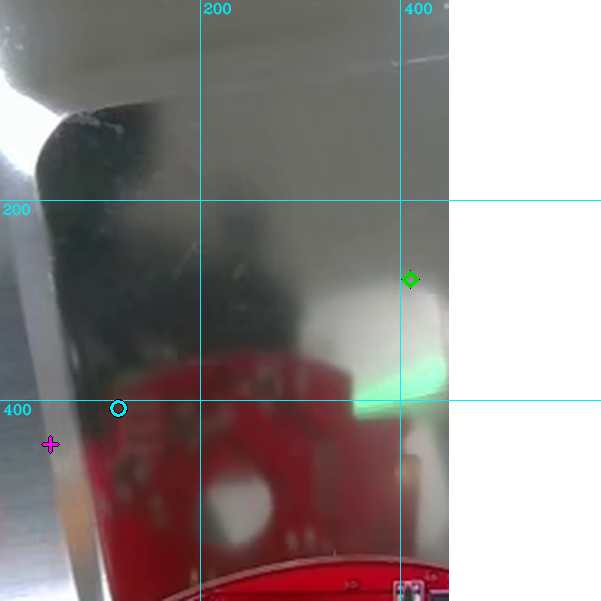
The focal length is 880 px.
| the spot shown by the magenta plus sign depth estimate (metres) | 0.147 |
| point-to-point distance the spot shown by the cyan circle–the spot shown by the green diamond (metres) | 0.054 |
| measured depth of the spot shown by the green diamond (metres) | 0.150 |
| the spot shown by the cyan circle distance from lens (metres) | 0.148 |
